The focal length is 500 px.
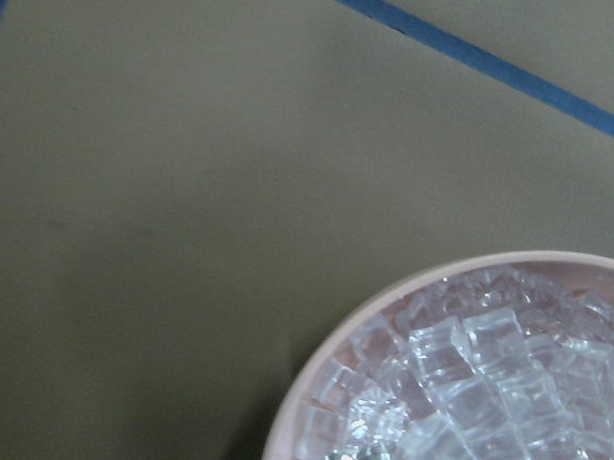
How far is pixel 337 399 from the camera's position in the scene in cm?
22.1

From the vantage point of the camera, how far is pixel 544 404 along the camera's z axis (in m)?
0.215

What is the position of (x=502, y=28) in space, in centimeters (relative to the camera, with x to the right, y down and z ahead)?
(10.1, -10.4, 25.4)

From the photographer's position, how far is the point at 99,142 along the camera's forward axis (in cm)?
26.7

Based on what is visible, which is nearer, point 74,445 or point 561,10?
point 561,10

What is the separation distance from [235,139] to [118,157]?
0.208 feet

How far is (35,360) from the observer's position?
28.1 cm

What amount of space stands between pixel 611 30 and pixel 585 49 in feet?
0.052

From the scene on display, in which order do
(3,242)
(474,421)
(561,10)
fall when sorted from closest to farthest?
1. (474,421)
2. (561,10)
3. (3,242)

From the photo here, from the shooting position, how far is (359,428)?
21.8cm

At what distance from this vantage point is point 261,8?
0.257m

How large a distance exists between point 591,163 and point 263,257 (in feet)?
0.597

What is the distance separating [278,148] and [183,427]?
0.546 ft

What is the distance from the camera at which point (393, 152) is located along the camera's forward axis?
0.263m

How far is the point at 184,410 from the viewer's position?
28.1cm

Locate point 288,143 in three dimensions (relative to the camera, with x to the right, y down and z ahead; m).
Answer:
(-0.010, -0.046, 0.264)

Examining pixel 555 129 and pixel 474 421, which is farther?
pixel 555 129

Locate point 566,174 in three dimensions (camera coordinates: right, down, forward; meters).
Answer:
(0.138, -0.030, 0.262)

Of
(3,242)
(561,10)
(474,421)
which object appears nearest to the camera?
(474,421)

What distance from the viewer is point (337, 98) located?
26.1 centimetres

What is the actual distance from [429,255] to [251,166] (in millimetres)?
107

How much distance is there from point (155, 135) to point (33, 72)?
7.1 centimetres

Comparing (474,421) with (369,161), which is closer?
(474,421)
